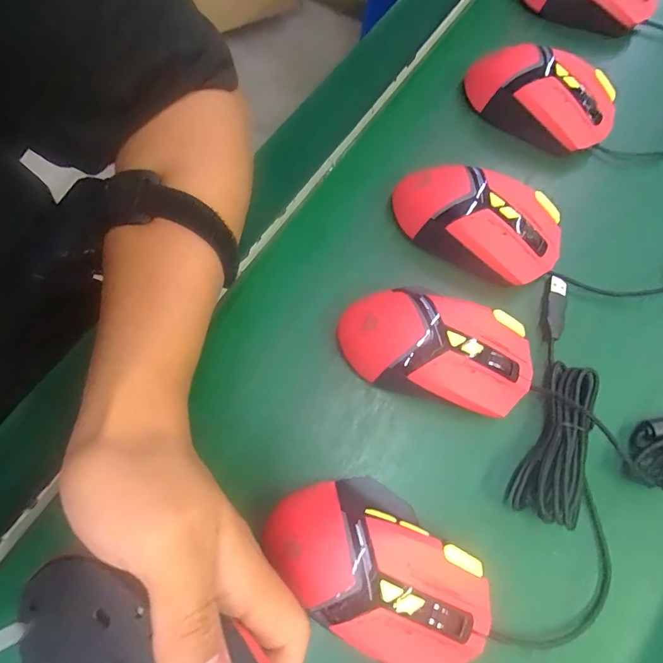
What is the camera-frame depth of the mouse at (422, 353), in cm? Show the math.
Opposite edges: (338, 321), (533, 374)
Real size across the view ≈ 12.9 cm
Apparent size = √((533 - 338)² + (374 - 321)²) = 202 px
Focal length ≈ 420 px
Distance from the camera = focal length × real size / apparent size = 420 × 12.9 / 202 = 26.8 cm
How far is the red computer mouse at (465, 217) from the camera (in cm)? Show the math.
Opposite edges: (396, 183), (559, 255)
Real size across the view ≈ 12.7 cm
Apparent size = √((559 - 396)² + (255 - 183)²) = 178 px
Distance from the camera = focal length × real size / apparent size = 420 × 12.7 / 178 = 30.0 cm
